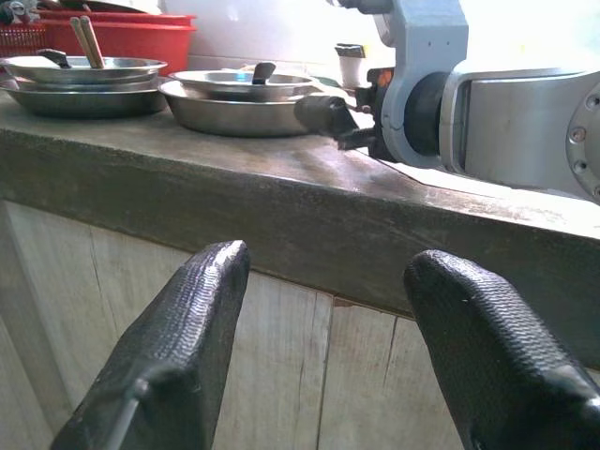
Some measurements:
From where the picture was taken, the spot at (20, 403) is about 54.1 cm away.
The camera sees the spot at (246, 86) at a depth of 32.0 cm.
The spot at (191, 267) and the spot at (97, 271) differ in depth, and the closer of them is the spot at (191, 267).
